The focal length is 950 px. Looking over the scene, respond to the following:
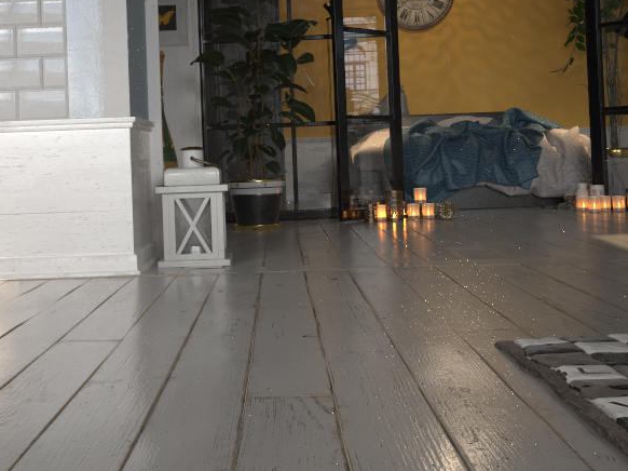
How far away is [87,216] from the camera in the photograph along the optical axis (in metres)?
3.58

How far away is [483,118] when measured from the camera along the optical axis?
27.1ft

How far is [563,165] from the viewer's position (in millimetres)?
6820

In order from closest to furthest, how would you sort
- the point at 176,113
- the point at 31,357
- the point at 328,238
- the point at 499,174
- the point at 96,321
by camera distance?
the point at 31,357, the point at 96,321, the point at 328,238, the point at 176,113, the point at 499,174

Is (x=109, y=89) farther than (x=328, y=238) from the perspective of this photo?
No

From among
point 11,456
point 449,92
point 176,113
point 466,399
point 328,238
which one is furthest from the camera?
point 449,92

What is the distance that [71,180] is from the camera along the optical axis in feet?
11.7

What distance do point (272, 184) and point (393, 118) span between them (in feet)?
3.76

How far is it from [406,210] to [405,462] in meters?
5.62

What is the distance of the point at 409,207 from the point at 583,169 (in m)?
1.52

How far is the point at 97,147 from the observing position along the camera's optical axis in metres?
3.56

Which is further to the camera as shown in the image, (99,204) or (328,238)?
(328,238)

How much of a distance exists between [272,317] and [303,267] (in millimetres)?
1098

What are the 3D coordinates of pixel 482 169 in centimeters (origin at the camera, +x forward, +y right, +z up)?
(679, 119, 47)

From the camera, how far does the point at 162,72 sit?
5.93 metres

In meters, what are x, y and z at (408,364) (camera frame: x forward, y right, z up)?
(1.96, 0.19, -0.25)

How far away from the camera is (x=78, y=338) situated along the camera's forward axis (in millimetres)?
2339

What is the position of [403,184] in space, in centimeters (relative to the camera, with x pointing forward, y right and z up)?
(639, 59, 34)

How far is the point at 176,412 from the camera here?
1659mm

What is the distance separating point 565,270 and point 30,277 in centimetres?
193

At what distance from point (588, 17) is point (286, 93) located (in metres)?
2.09

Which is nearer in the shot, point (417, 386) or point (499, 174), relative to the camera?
point (417, 386)

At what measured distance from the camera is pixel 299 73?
20.8 feet
